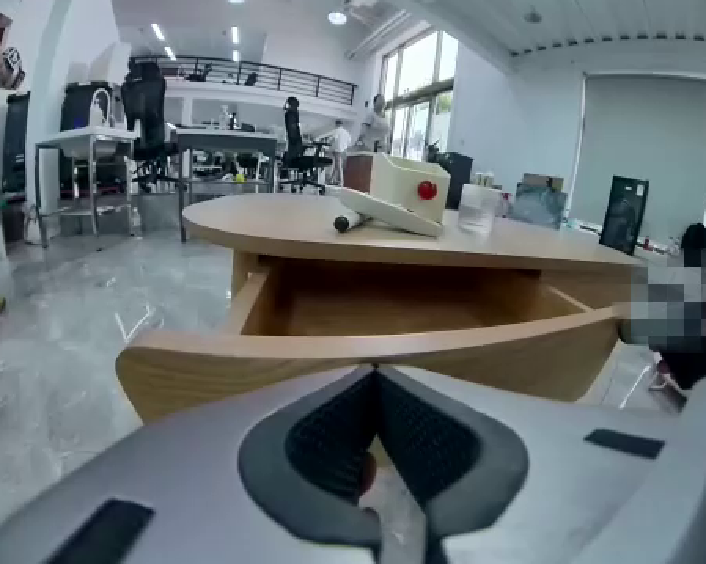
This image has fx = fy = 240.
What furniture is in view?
Wooden table with open drawer, desks, office chairs
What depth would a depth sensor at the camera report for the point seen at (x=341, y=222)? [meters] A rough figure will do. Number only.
0.2
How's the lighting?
The room is brightly lit, with ceiling lights on and daylight coming through tall windows.
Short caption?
Gripper facing an open wooden drawer in an office
